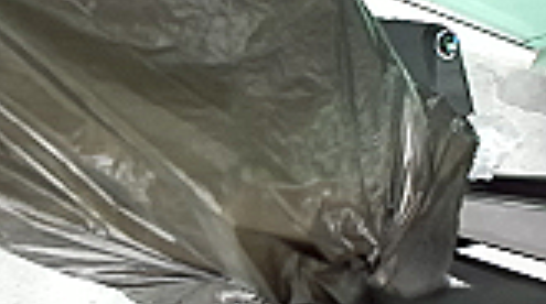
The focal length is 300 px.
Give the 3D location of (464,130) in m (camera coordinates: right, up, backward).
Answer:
(0.101, 0.011, -0.158)

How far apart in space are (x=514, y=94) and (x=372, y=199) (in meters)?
1.325

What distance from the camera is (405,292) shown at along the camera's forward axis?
13.6 cm

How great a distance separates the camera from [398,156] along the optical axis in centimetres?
14.2

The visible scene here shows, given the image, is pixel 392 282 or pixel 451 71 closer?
pixel 392 282

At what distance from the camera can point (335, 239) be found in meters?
0.132

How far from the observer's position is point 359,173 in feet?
0.450

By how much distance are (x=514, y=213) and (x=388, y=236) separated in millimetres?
146

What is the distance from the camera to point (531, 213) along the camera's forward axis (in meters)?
0.210

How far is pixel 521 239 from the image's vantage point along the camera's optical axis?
0.215 m

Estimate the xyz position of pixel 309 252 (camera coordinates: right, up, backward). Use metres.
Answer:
(0.016, -0.045, -0.135)

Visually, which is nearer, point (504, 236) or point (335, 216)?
point (335, 216)

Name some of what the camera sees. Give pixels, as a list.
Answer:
- trash bag [246,120]

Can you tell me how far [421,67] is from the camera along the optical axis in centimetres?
58.5

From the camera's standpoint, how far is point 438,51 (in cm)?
59.2

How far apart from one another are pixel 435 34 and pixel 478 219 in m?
0.480

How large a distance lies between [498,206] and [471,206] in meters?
0.022
